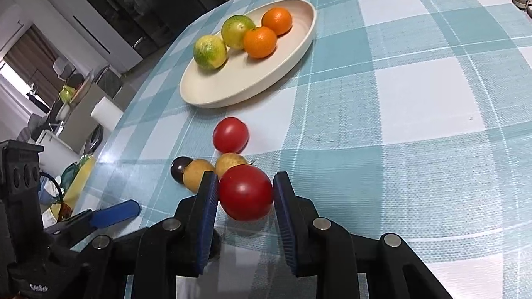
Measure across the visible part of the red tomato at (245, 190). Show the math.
Real span ≈ 2.9 cm
Edge pixels: (244, 164), (247, 221)
Span in the image = √((247 - 244)² + (221 - 164)²) = 57 px
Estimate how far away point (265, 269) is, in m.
0.125
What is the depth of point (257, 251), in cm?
13.6
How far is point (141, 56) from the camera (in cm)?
268.5
